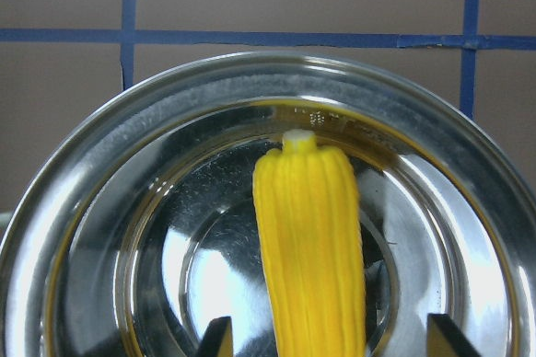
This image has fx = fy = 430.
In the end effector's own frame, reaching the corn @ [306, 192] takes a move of 1 cm left, 5 cm up and 5 cm forward.
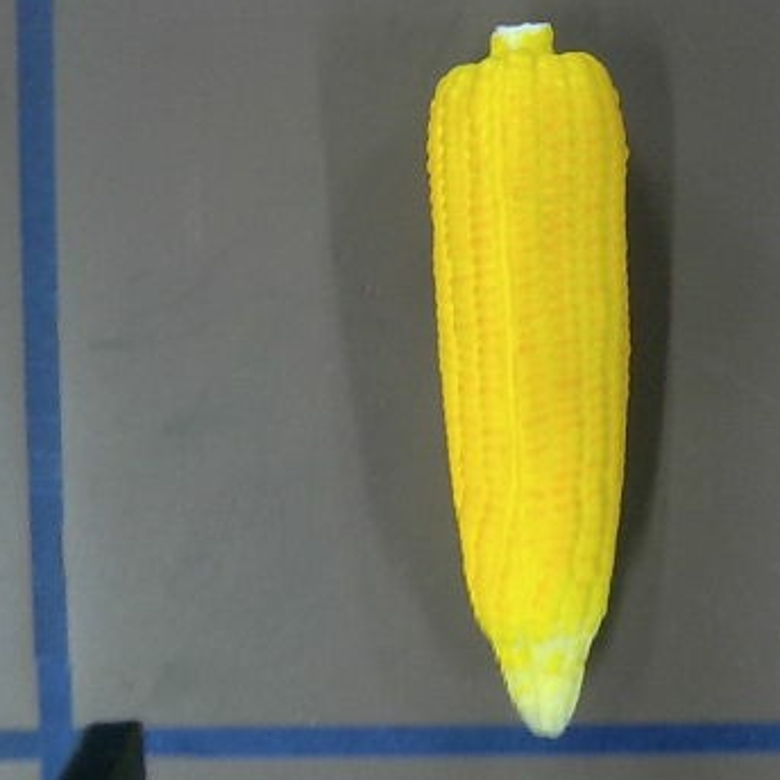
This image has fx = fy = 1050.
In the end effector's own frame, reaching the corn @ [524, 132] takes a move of 2 cm right, 10 cm up and 10 cm forward.
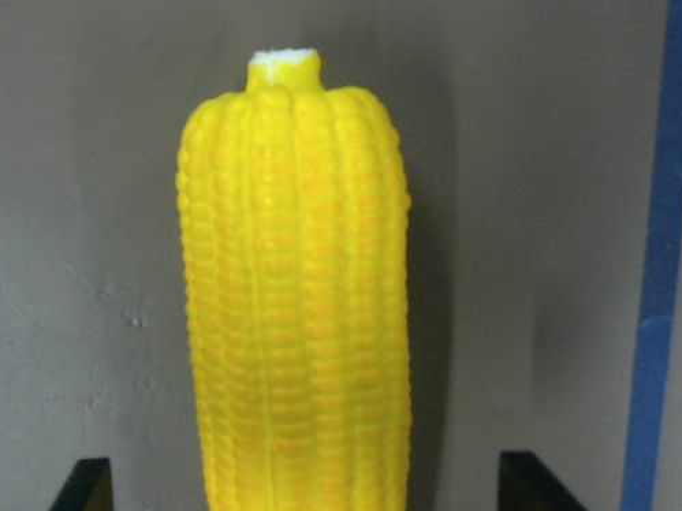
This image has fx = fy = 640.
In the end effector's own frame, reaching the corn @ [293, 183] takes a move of 0 cm left, 7 cm up and 3 cm back.
